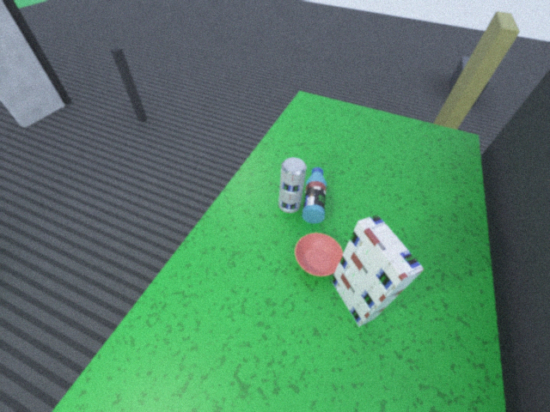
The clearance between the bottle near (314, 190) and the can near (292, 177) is 0.3 inches.
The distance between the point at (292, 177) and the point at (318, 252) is 6.7 inches.
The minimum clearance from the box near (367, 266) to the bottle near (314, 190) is 5.1 inches.
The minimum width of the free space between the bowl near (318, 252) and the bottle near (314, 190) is 2.0 inches.
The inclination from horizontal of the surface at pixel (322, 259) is 0°.
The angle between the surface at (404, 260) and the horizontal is 0°.
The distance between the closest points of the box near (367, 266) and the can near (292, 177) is 7.2 inches.
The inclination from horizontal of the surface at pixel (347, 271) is 90°.
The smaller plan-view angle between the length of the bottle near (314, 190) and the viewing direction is 7°.
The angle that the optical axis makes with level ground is 50°.
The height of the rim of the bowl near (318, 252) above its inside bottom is 1.1 inches.
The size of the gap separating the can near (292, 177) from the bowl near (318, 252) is 3.4 inches.
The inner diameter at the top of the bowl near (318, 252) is 3.7 inches.
